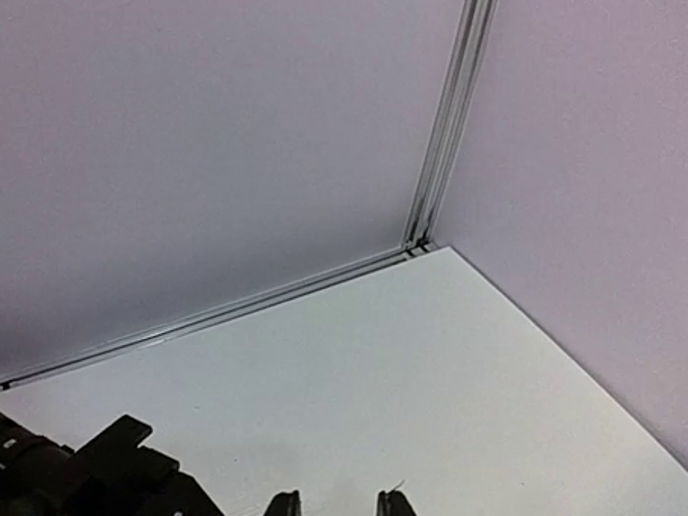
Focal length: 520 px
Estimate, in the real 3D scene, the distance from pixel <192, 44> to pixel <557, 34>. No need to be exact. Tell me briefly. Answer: Around 420 millimetres.
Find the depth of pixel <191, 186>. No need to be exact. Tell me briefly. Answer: About 560 millimetres from the camera.
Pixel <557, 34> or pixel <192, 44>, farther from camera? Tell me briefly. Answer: Looks like pixel <557, 34>.
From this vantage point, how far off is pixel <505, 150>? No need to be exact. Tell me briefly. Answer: 669 millimetres, roughly.
